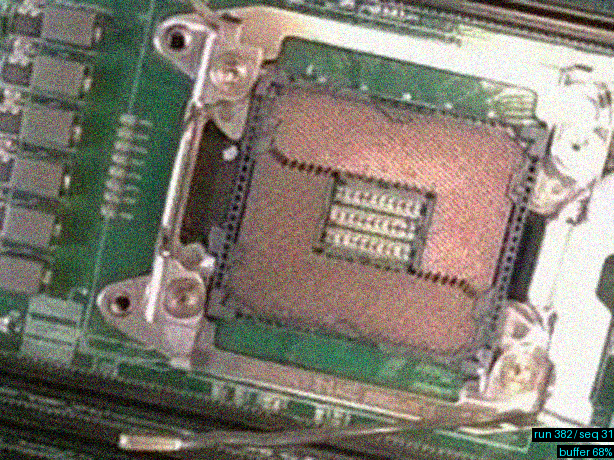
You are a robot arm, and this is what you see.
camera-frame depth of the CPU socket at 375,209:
201 millimeters.
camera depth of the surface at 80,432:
194 millimeters.
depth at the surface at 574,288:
198 millimeters.
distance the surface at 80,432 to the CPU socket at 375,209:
78 millimeters.
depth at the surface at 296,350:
200 millimeters.
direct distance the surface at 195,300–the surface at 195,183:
25 millimeters.
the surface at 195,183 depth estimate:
197 millimeters.
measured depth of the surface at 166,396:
198 millimeters.
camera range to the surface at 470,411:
203 millimeters.
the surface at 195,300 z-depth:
194 millimeters.
